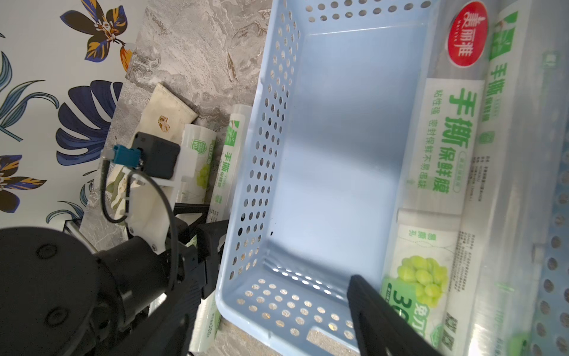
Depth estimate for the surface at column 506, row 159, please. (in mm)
It's roughly 153 mm from the lens.
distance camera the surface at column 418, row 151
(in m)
About 0.18 m.
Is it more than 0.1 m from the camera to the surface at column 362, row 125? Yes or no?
Yes
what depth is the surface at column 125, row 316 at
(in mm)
161 mm or so.
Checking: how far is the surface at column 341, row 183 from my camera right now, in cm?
Looks like 24 cm.
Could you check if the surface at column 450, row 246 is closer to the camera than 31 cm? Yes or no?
Yes
